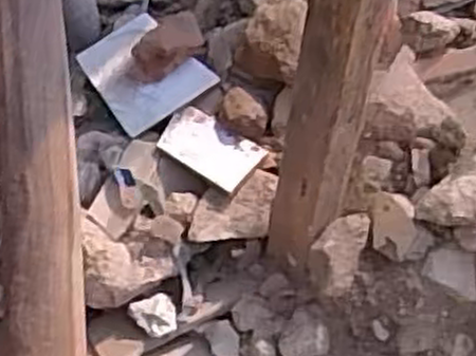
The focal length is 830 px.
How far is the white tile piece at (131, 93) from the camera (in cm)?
103.3
